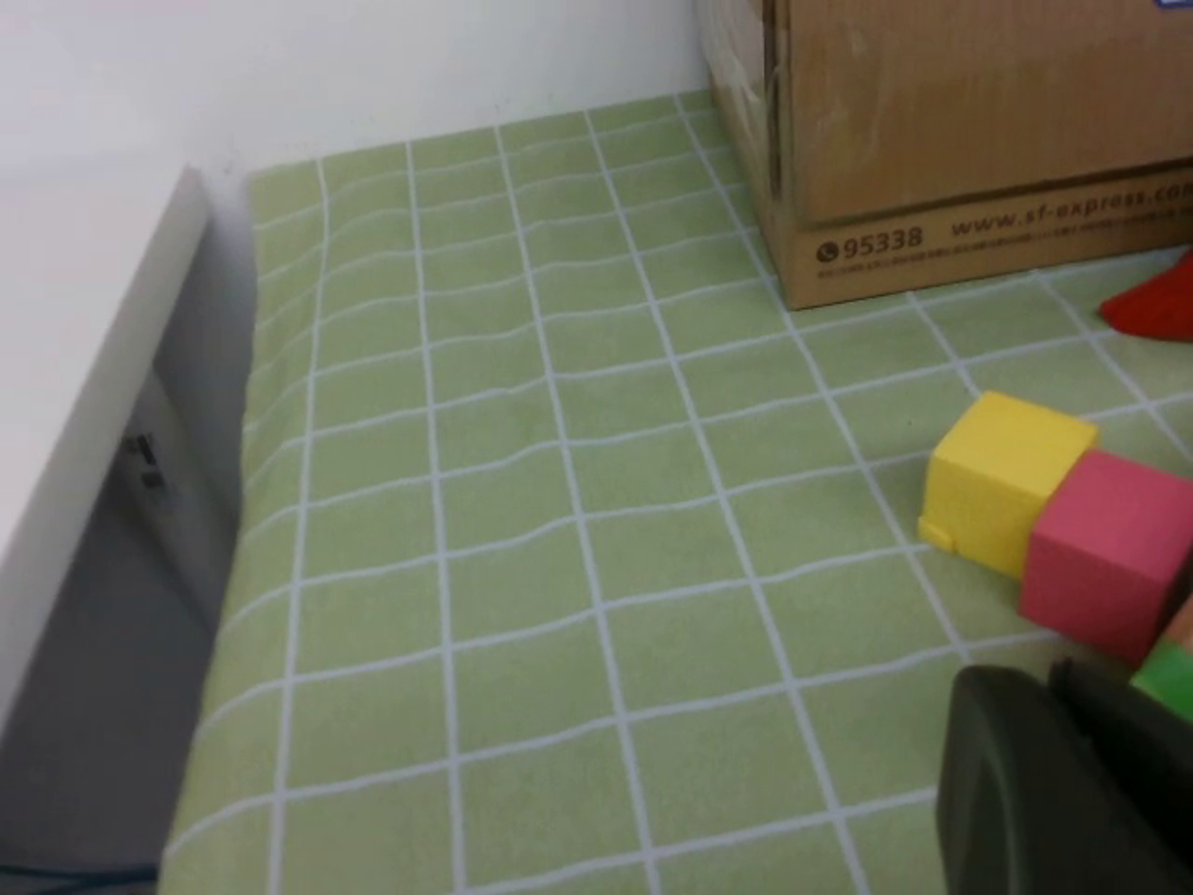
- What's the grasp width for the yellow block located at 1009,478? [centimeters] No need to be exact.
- 3 centimeters
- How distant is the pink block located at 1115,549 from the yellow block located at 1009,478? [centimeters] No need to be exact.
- 4 centimeters
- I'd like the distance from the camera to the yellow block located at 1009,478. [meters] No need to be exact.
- 0.32 meters
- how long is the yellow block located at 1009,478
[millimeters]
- 50 millimeters
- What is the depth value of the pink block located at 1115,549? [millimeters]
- 294 millimeters
